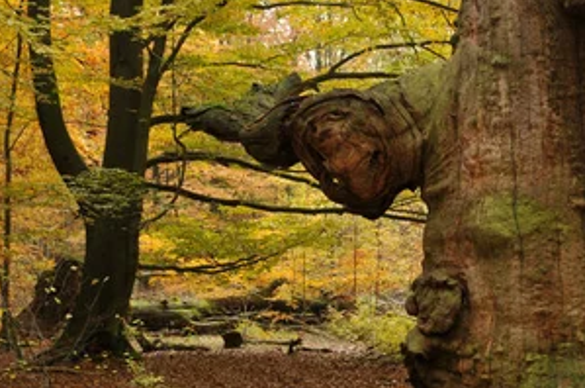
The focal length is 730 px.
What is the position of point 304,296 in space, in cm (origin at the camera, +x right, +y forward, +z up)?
(28, 1727, -245)

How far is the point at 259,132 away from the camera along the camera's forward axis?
15.5 ft

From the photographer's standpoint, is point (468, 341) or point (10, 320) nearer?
point (468, 341)

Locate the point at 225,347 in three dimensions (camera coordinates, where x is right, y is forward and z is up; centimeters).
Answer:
(-132, 1437, -305)

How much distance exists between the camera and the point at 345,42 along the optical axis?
34.1ft

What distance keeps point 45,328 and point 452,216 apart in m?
11.2

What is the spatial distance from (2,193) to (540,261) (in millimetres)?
6732

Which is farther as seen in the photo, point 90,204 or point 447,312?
point 90,204

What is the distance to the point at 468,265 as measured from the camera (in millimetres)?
3996

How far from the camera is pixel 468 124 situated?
13.4ft

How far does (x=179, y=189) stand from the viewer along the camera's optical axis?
1007 centimetres

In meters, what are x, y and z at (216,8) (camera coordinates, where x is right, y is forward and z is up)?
(-0.89, 8.48, 2.16)

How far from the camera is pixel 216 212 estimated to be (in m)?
13.7

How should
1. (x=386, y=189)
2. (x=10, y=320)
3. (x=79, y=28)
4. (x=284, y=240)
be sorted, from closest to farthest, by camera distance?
1. (x=386, y=189)
2. (x=10, y=320)
3. (x=79, y=28)
4. (x=284, y=240)

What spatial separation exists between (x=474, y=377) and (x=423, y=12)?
6872 mm

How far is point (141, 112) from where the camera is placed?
9.87m

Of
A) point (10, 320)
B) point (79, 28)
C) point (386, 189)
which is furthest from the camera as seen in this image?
point (79, 28)

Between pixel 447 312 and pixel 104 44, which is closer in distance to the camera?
pixel 447 312

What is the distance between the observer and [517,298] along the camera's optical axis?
3.79 meters

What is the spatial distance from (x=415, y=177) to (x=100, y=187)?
5.47 m

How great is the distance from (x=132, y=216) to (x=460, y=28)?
6.57m

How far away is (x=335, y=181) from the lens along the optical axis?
4.61 metres

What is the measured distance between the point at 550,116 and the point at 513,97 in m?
0.22
